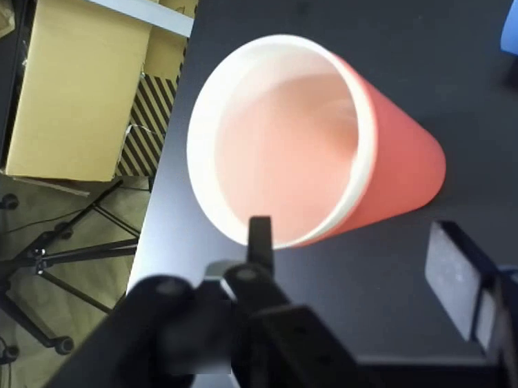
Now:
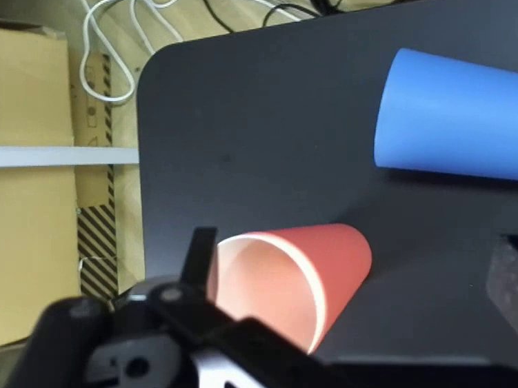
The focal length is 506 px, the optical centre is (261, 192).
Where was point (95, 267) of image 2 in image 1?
[142, 138]
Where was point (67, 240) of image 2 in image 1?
[122, 100]
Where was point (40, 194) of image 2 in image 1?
[110, 42]
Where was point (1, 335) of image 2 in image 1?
[34, 168]
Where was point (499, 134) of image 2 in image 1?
out of view
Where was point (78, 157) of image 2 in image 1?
[158, 16]
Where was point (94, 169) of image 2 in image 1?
[172, 40]
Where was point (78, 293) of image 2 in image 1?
[118, 156]
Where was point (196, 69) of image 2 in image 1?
out of view
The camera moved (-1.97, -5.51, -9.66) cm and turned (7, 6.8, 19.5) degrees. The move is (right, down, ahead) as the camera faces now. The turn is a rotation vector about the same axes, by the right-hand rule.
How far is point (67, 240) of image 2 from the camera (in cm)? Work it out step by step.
Match in image 1: (122, 100)
Lens distortion: small
With the camera's turn undone = (122, 100) rotated by (-7, -6.8, -19.5) degrees = (44, 223)
Shift in x = 44 - 67 = -23 px
Pixels from centre = 44 - 261 = -217 px
Depth = (focal length × move right - pixels from centre × move ahead) / shift = (506 × (-1.97) - (-217) × (-9.66)) / (-23) = (-996.82 - 2096.22) / (-23) = -3093.04 / (-23) = 134.5 cm
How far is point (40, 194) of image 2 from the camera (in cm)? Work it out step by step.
Match in image 1: (110, 42)
Lens distortion: small
With the camera's turn undone = (110, 42) rotated by (-7, -6.8, -19.5) degrees = (14, 171)
Shift in x = 14 - 40 = -26 px
Pixels from centre = 14 - 261 = -247 px
Depth = (focal length × move right - pixels from centre × move ahead) / shift = (506 × (-1.97) - (-247) × (-9.66)) / (-26) = (-996.82 - 2386.02) / (-26) = -3382.84 / (-26) = 130.1 cm
